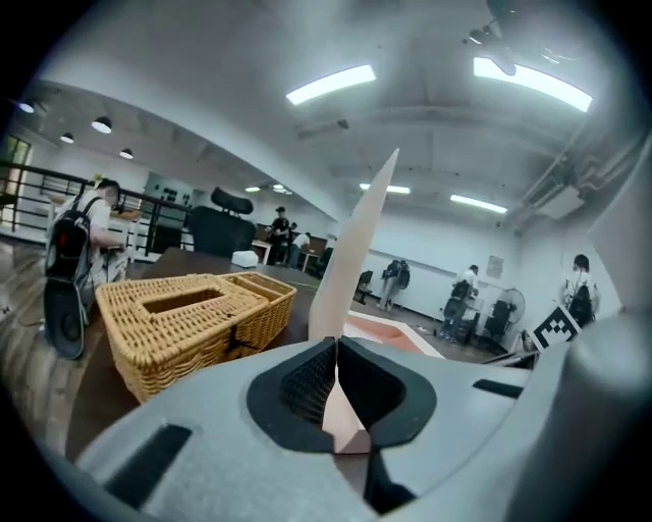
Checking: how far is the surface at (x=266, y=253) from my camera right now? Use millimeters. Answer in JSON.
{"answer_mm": 3086}
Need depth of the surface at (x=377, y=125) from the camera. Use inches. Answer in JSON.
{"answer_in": 83.3}
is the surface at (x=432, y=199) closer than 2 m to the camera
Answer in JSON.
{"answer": false}
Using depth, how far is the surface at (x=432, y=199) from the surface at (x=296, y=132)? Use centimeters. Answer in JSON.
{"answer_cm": 386.5}
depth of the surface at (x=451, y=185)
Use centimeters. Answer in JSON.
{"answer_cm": 271.8}
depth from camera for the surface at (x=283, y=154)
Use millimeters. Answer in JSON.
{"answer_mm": 2922}
